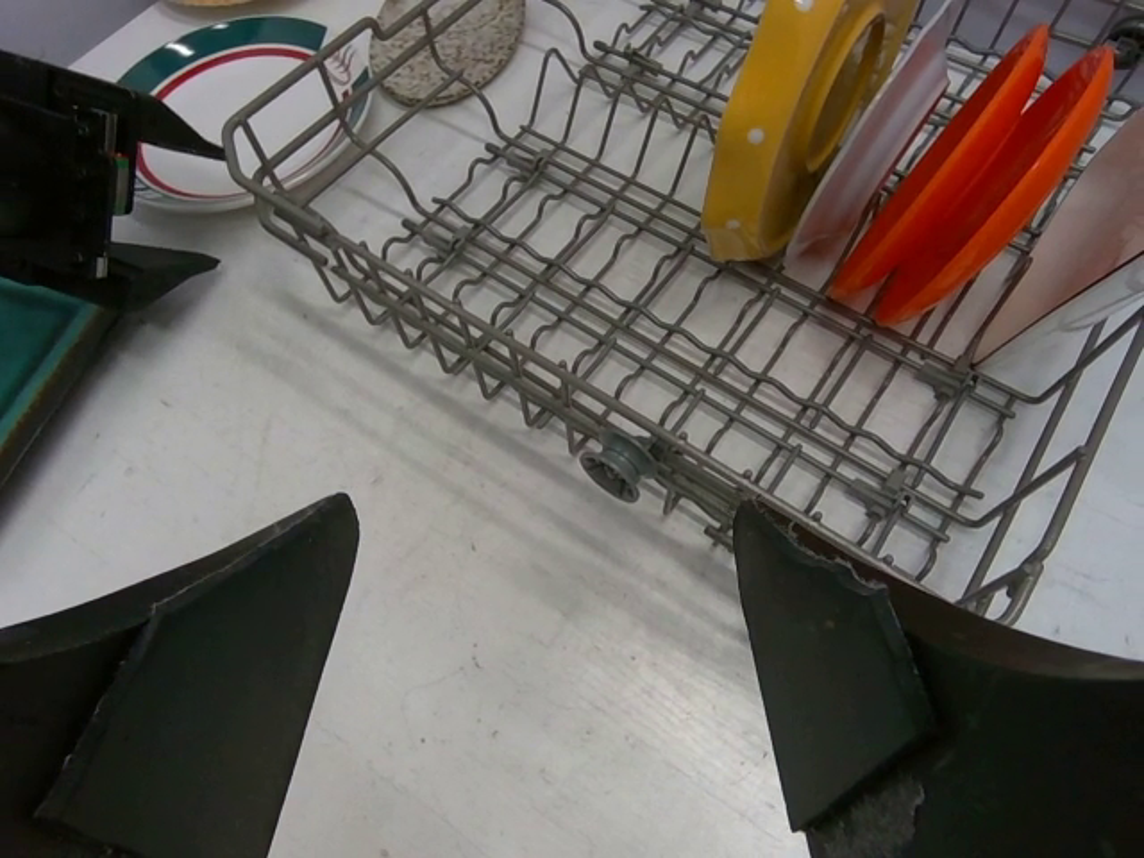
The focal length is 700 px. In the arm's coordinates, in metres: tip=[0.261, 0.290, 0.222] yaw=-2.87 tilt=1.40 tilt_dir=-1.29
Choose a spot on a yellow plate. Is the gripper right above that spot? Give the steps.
Yellow plate: at (819, 58)
Going straight down, the gripper lands at: (590, 689)
Offset right in the image ≈ 0.103 m
Offset up in the image ≈ 0.215 m
Image right, in the arm's axes = (cos(yaw), sin(yaw)) = (cos(-2.87), sin(-2.87)) = (-0.963, -0.268)
Image up, in the arm's axes = (-sin(yaw), cos(yaw)) = (0.268, -0.963)
Move = offset right * image right + offset up * image up = 0.103 * (-0.963, -0.268) + 0.215 * (0.268, -0.963) = (-0.042, -0.235) m
Target = tip + move = (0.261, 0.290) + (-0.042, -0.235) = (0.219, 0.055) m
Distance to move = sqrt((-0.042)^2 + (-0.235)^2) = 0.239 m
Lined up (within 0.02 m)? 0.239 >= 0.02, so no
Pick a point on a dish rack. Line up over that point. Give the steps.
Dish rack: at (522, 240)
Going straight down, the gripper lands at: (590, 689)
Offset right in the image ≈ -0.041 m
Offset up in the image ≈ 0.268 m
Image right, in the arm's axes = (cos(yaw), sin(yaw)) = (cos(-2.87), sin(-2.87)) = (-0.963, -0.268)
Image up, in the arm's axes = (-sin(yaw), cos(yaw)) = (0.268, -0.963)
Move = offset right * image right + offset up * image up = -0.041 * (-0.963, -0.268) + 0.268 * (0.268, -0.963) = (0.111, -0.247) m
Target = tip + move = (0.261, 0.290) + (0.111, -0.247) = (0.372, 0.043) m
Distance to move = sqrt(0.111^2 + (-0.247)^2) = 0.271 m
Already lined up (within 0.02 m)? 0.271 >= 0.02, so no
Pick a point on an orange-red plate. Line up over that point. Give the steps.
Orange-red plate: at (1026, 170)
Going straight down, the gripper lands at: (590, 689)
Offset right in the image ≈ 0.183 m
Offset up in the image ≈ 0.174 m
Image right, in the arm's axes = (cos(yaw), sin(yaw)) = (cos(-2.87), sin(-2.87)) = (-0.963, -0.268)
Image up, in the arm's axes = (-sin(yaw), cos(yaw)) = (0.268, -0.963)
Move = offset right * image right + offset up * image up = 0.183 * (-0.963, -0.268) + 0.174 * (0.268, -0.963) = (-0.130, -0.217) m
Target = tip + move = (0.261, 0.290) + (-0.130, -0.217) = (0.131, 0.073) m
Distance to move = sqrt((-0.130)^2 + (-0.217)^2) = 0.253 m
Already lined up (within 0.02 m)? 0.253 >= 0.02, so no
